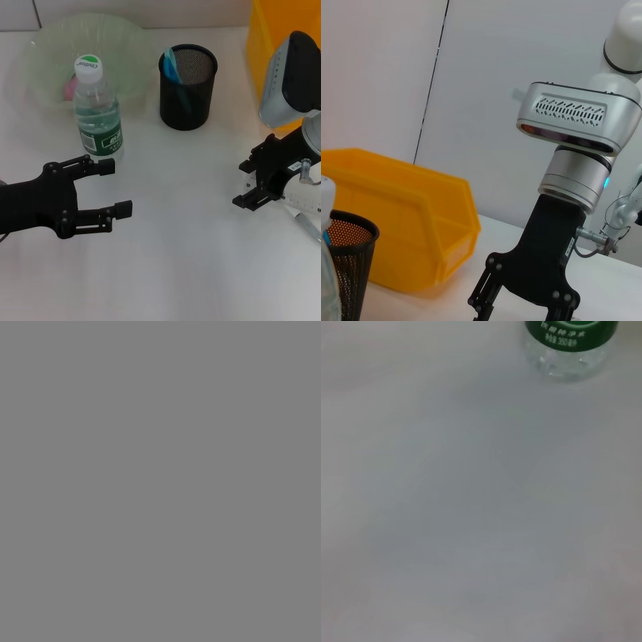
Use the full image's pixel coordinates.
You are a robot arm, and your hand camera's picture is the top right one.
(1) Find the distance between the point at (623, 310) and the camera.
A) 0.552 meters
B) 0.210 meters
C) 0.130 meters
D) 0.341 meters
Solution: A
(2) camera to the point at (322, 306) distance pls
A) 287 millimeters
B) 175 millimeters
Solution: B
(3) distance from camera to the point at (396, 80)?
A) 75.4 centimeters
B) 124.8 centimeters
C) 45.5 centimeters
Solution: A
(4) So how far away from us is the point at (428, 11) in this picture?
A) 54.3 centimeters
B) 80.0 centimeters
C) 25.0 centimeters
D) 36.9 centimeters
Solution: B
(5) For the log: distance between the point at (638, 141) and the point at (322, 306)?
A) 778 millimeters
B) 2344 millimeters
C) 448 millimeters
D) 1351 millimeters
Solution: B
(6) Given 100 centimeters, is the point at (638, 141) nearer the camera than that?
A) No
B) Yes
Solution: A
